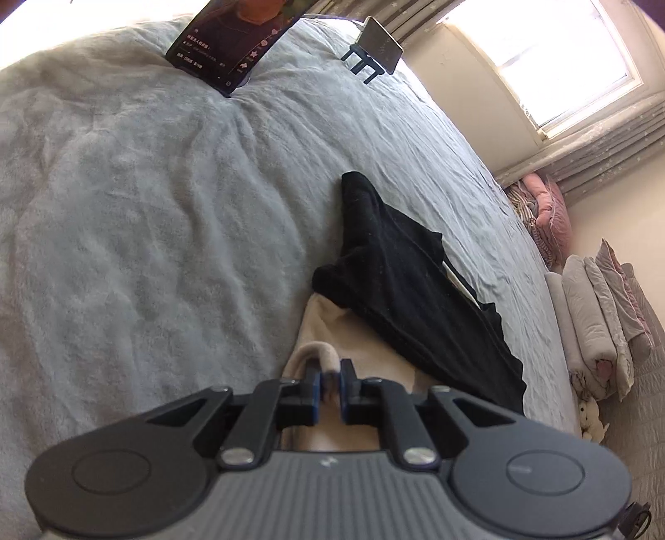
Operator: Please tell me the depth of the surface at (442, 209) as seen from the camera. [centimeters]
Robot: Somewhere near 45.5 centimetres.
Operator: Please tell me the depth of the surface at (214, 181) as seen from the camera. [centimeters]
Robot: Somewhere near 16.8 centimetres.
Operator: Please tell me the depth of the folded black garment seen at (407, 286) as seen from the camera. [centimeters]
Robot: Somewhere near 26.2 centimetres.
Operator: Please tell me the depth of the cream garment seen at (320, 327) as seen from the camera. [centimeters]
Robot: Somewhere near 18.4 centimetres.
Operator: Please tell me the depth of the surface at (304, 174) as seen from the camera. [centimeters]
Robot: Somewhere near 23.4 centimetres.
